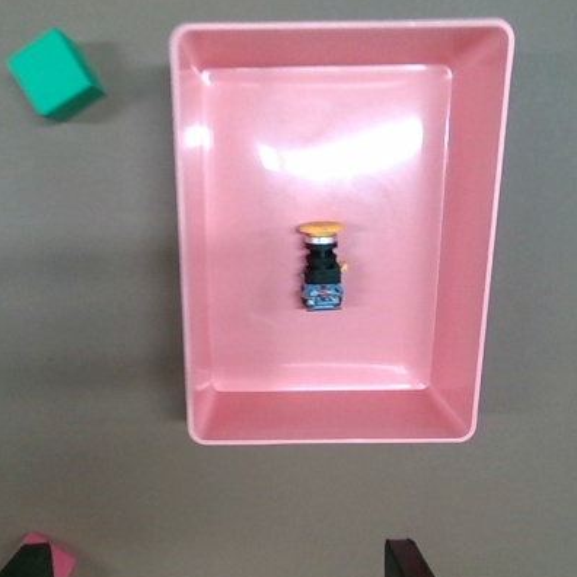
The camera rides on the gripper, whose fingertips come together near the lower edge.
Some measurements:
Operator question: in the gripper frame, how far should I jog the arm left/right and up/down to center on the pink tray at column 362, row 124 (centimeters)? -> 10.7cm right and 21.4cm up
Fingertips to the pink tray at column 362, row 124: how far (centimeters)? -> 43.1cm
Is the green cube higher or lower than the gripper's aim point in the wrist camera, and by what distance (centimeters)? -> 23.1cm up
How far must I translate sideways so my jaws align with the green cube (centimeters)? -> 14.3cm left
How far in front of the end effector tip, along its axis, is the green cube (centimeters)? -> 31.3cm
